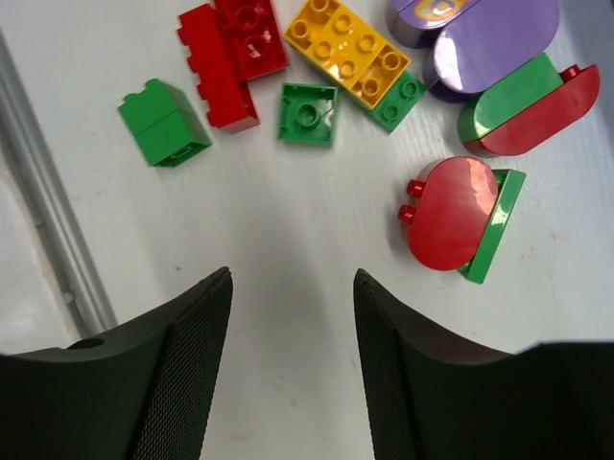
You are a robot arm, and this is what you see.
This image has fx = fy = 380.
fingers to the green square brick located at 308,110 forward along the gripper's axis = 11.0 cm
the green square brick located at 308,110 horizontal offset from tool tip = right by 0.6 cm
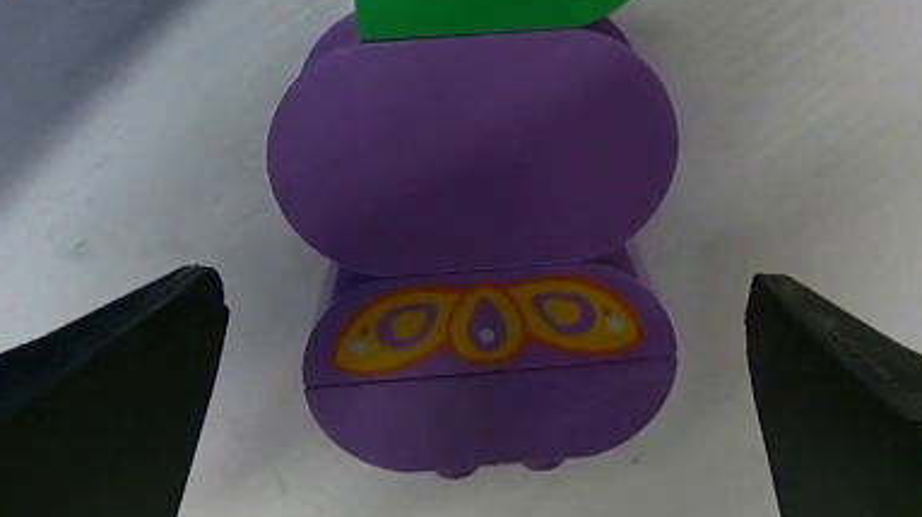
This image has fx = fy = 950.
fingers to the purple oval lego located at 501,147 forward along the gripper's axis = 1.4 cm
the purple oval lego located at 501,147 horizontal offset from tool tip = right by 0.3 cm
